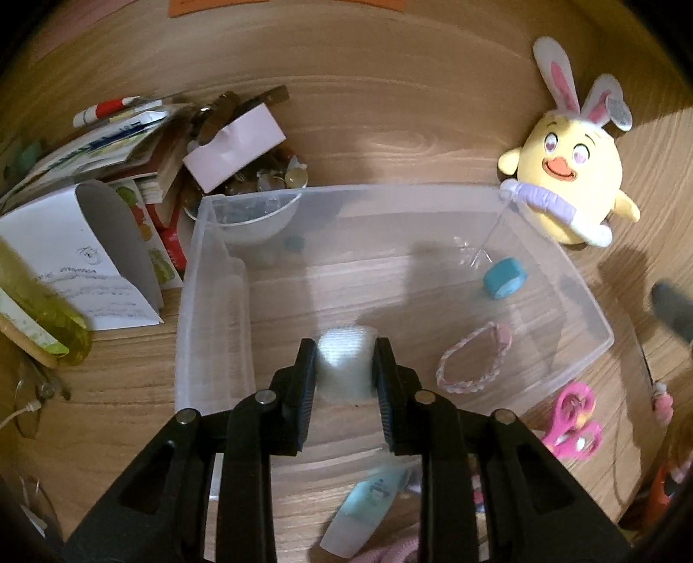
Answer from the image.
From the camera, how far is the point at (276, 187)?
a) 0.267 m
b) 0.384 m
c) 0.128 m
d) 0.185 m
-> d
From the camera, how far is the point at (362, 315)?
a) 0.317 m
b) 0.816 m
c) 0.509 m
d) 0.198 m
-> d
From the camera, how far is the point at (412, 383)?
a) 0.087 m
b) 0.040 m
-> a
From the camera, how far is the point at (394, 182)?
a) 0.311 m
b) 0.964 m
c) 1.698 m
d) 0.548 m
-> a
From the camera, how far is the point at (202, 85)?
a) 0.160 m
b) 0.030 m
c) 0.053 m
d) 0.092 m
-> a
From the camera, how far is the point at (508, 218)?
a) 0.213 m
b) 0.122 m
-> a
